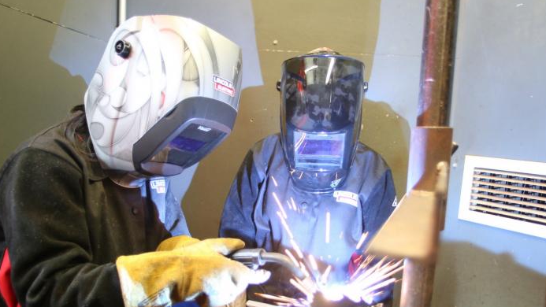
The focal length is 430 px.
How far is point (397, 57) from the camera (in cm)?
141.3
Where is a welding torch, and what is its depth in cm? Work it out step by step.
Pixel: (265, 258)
Endpoints: (232, 253), (302, 270)
Size in pixels = sqrt((302 - 232)^2 + (270 - 253)^2) = 72 px
Real size: about 14.5 cm
Distance = focal length * real size / size in pixels = 430 * 14.5 / 72 = 86.6 cm
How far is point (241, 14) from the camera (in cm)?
148.3
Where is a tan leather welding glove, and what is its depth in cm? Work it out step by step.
Pixel: (183, 274)
Endpoints: (121, 283), (268, 272)
Size in pixels = sqrt((268 - 121)^2 + (283 - 272)^2) = 147 px
Real size: about 26.6 cm
Distance = focal length * real size / size in pixels = 430 * 26.6 / 147 = 77.8 cm
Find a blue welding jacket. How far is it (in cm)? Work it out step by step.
Pixel: (304, 216)
Endpoints: (221, 235), (392, 179)
Size in pixels = sqrt((392 - 221)^2 + (235 - 179)^2) = 180 px
Real size: about 51.7 cm
Distance = focal length * real size / size in pixels = 430 * 51.7 / 180 = 123.5 cm
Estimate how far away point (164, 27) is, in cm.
82.5
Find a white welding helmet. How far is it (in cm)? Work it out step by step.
Pixel: (161, 94)
Endpoints: (108, 168), (212, 30)
Size in pixels = sqrt((212 - 108)^2 + (168 - 30)^2) = 173 px
Real size: about 33.7 cm
Distance = focal length * real size / size in pixels = 430 * 33.7 / 173 = 83.8 cm
